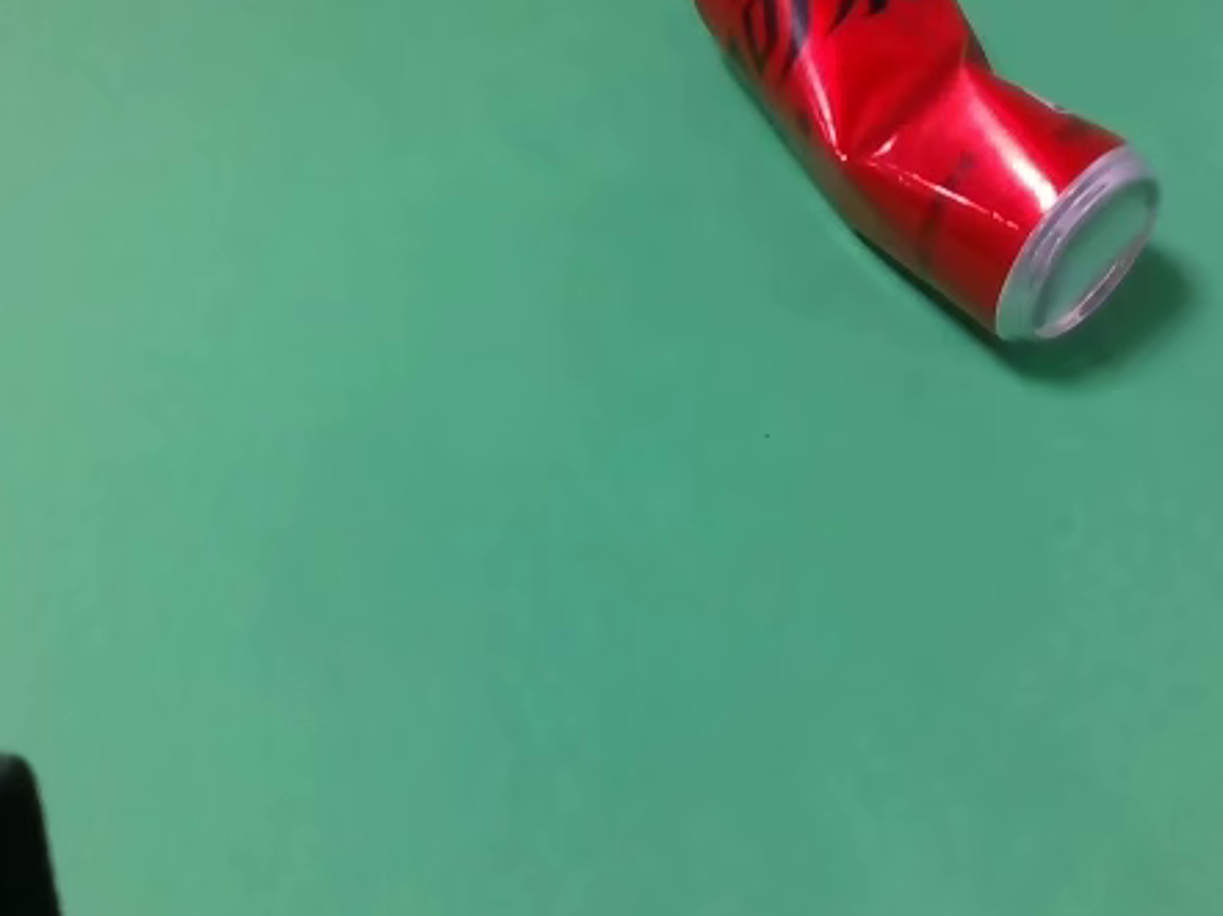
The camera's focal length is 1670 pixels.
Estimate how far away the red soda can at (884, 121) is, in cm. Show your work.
Real span ≈ 5.1 cm
Edges: (820, 183), (974, 36)
Apparent span = √((974 − 820)² + (183 − 36)²) = 213 px
Distance from the camera = focal length × real span ÷ apparent span = 1670 × 5.1 ÷ 213 = 40.0 cm
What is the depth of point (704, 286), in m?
0.430
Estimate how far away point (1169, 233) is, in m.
0.440
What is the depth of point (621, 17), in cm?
48.2
